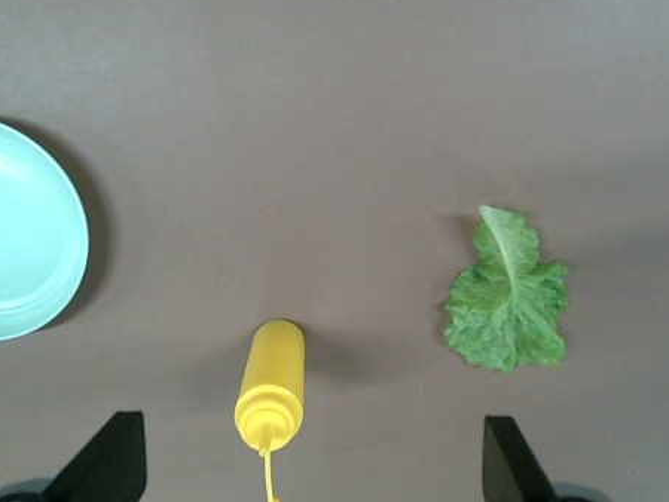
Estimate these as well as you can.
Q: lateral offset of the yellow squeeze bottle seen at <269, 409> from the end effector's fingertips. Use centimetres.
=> Should be 4.7cm left.
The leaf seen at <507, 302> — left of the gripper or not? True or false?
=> false
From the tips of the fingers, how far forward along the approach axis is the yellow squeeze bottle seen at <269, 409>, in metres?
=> Still 0.218m.
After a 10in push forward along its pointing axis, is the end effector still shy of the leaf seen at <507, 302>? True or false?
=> true
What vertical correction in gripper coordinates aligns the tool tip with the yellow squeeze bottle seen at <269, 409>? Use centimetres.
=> It's 9.5cm down in the gripper's frame.
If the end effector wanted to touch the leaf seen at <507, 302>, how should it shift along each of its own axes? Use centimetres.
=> You'd move 14.6cm right, 5.3cm down and 33.8cm forward.
